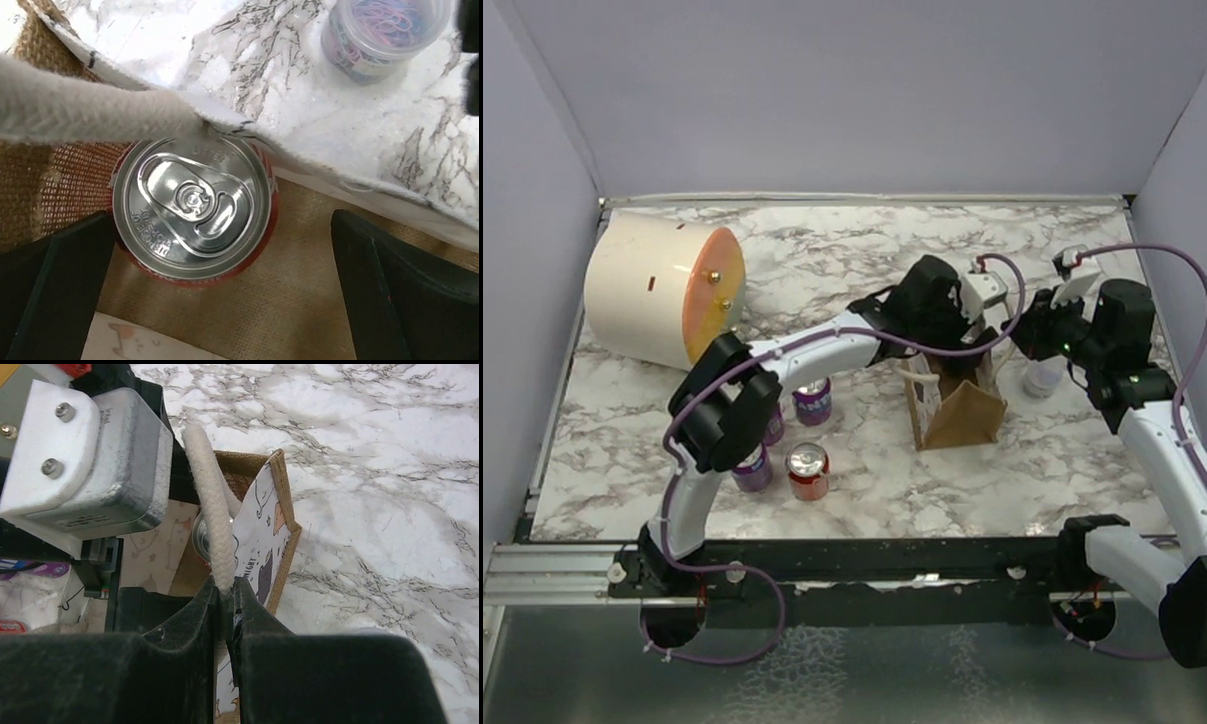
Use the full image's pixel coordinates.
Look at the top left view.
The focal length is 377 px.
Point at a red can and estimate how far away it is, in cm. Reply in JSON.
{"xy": [194, 208], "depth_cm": 12.4}
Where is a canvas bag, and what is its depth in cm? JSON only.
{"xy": [313, 283], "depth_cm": 24.1}
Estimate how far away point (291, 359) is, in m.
0.235
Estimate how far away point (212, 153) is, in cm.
12.5
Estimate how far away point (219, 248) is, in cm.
12.4
